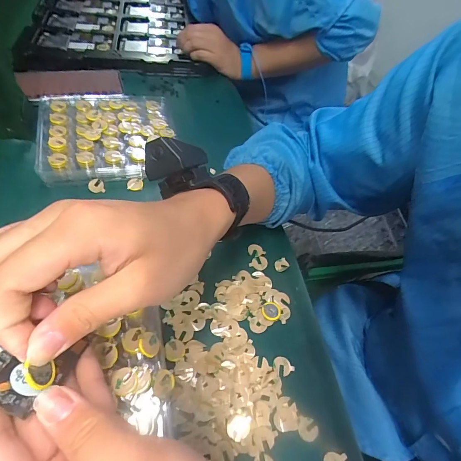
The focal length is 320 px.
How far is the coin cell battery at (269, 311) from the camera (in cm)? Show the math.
Endpoints: (271, 301), (271, 321)
Actual span ≈ 2.1 cm
Apparent span = 321 - 301 = 20 px
Distance from the camera = focal length * actual span / apparent span = 320 * 2.1 / 20 = 33.6 cm
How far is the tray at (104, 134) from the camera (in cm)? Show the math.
Endpoints: (36, 141), (175, 134)
Actual span ≈ 18.9 cm
Apparent span = sqrt((175 - 36)^2 + (141 - 134)^2) = 139 px
Distance from the camera = focal length * actual span / apparent span = 320 * 18.9 / 139 = 43.5 cm
